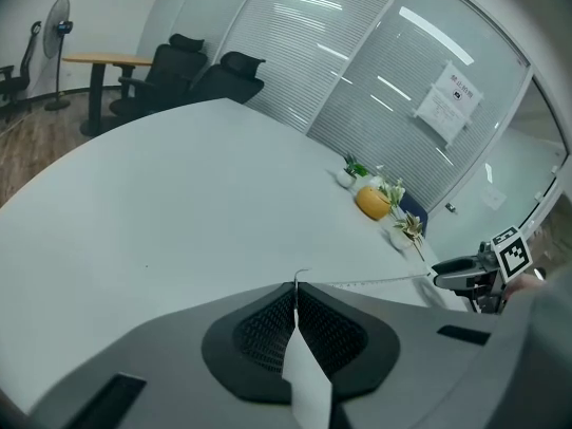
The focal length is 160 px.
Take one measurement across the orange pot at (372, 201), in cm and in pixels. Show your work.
Actual size ≈ 9.8 cm
Edges: (360, 189), (385, 215)
Apparent size = √((385 - 360)² + (215 - 189)²) = 36 px
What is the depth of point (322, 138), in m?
1.10
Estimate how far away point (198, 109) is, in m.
0.41
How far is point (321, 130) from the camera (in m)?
1.08
